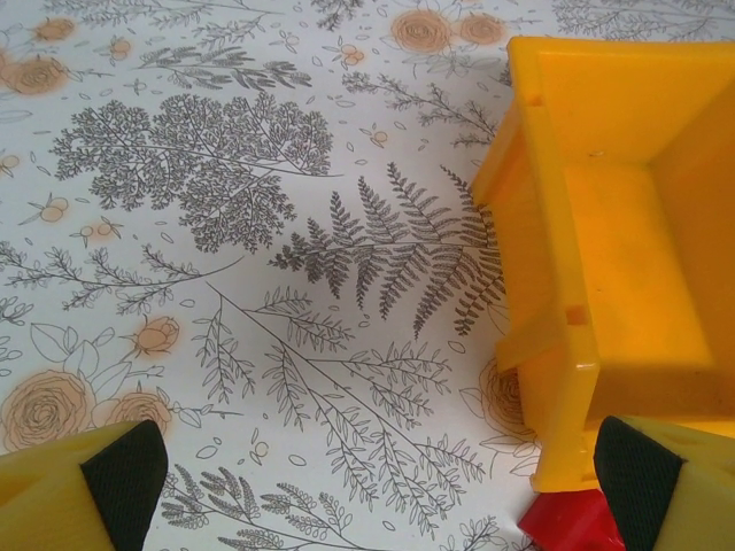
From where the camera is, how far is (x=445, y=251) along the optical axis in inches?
9.34

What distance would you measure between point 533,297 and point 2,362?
0.24m

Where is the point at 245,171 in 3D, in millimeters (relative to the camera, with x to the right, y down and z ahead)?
(-71, -59, 250)

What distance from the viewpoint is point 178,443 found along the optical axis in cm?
19.6

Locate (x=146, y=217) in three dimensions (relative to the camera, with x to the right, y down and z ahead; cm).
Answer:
(-12.0, -3.1, 23.6)

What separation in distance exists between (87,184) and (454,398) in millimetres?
224

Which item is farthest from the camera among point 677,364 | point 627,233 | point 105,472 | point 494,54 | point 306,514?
point 494,54

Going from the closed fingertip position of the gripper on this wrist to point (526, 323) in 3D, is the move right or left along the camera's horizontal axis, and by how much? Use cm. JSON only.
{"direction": "right", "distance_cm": 6.2}

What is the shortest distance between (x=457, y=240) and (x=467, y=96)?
0.10 metres

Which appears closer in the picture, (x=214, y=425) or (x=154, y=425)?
(x=154, y=425)

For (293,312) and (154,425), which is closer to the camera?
(154,425)

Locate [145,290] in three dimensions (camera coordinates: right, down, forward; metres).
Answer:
(-0.112, 0.007, 0.221)

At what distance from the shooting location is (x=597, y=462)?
3.70 inches

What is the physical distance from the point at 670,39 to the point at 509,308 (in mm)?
241

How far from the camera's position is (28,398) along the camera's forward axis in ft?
0.65

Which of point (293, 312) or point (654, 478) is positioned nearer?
point (654, 478)

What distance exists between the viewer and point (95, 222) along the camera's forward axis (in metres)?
0.23

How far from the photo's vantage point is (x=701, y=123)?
0.22 metres

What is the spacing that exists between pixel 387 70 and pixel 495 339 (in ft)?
0.59

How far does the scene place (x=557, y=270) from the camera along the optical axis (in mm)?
150

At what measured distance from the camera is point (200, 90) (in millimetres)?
270

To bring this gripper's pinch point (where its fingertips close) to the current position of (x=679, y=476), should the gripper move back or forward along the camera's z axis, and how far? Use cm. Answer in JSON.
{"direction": "back", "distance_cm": 2.4}

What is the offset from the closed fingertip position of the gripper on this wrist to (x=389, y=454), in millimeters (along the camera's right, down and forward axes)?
(6, 45, 105)

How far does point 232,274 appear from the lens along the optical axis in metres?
0.23

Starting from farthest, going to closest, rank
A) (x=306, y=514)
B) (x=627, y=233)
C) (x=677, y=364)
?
(x=627, y=233) > (x=677, y=364) > (x=306, y=514)

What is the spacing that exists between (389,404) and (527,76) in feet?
0.51

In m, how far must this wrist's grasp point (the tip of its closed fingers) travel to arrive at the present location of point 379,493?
0.12
